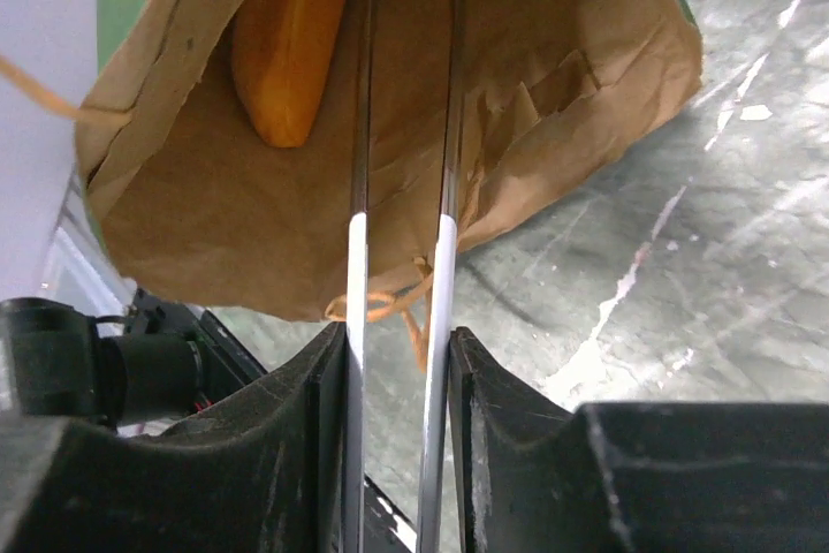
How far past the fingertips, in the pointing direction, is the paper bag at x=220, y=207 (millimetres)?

105 mm.

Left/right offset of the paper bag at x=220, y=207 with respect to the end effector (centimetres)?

9.6 cm to the left.

